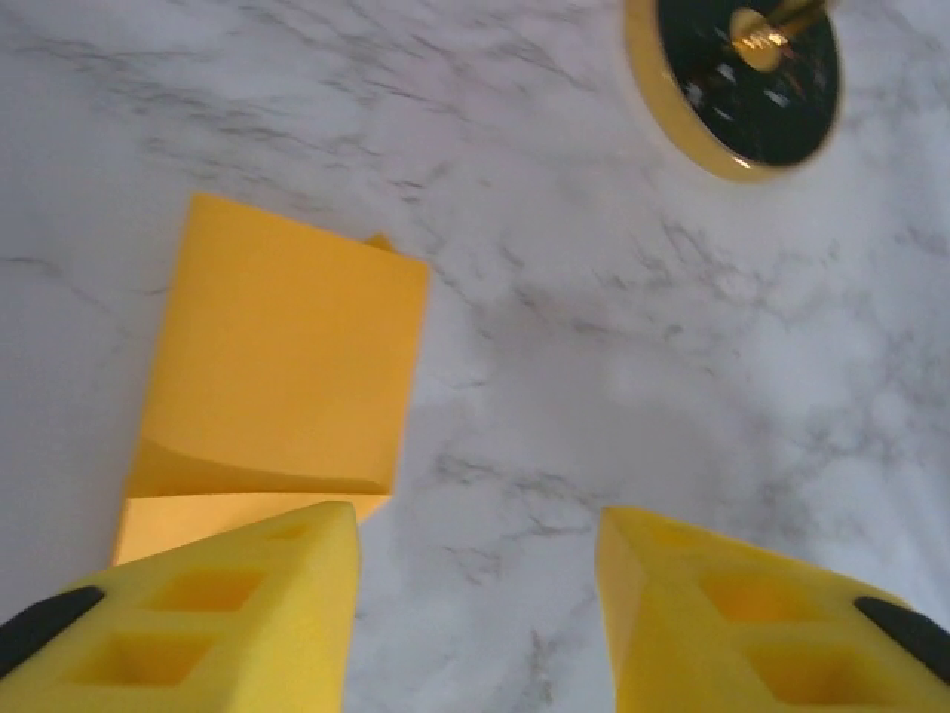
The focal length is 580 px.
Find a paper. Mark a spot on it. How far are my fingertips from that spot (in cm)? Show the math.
Where the fingertips would meet: at (478, 535), depth ~ 9.5 cm
Paper: at (282, 378), depth ~ 21.8 cm
Forward = object depth - fingertip depth = 21.8 - 9.5 = 12.3 cm
Right of the fingertips ~ -7.2 cm
Down from the fingertips ~ -2.1 cm
Total distance = sqrt(forward**2 + right**2 + down**2) = sqrt(12.3**2 + (-7.2)**2 + (-2.1)**2) = 14.4 cm
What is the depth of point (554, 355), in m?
0.28
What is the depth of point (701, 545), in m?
0.07
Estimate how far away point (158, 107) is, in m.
0.22
